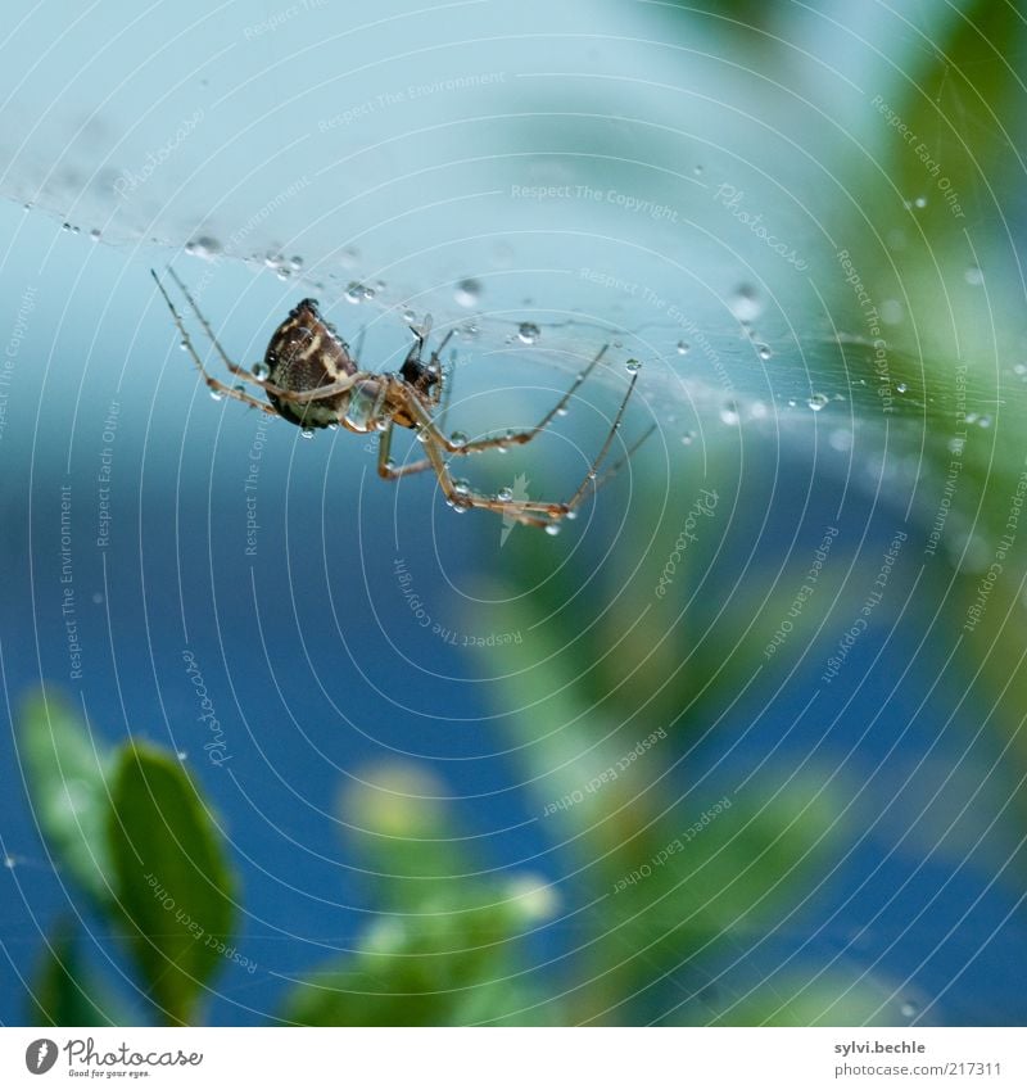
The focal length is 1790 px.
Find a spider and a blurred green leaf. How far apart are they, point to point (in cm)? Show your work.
Spider: at (385, 403), depth: about 6.1 cm
Blurred green leaf: at (168, 880), depth: about 6.2 cm
Gap across the image: about 1.8 cm
Depth gap = 6.2 - 6.1 = 0.1 cm
Straight-line distance = sqrt(gap across the image^2 + depth gap^2) = sqrt(1.8^2 + 0.1^2) = 1.8 cm
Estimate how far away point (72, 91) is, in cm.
6.0
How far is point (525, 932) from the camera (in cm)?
6.3
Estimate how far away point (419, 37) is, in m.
0.061
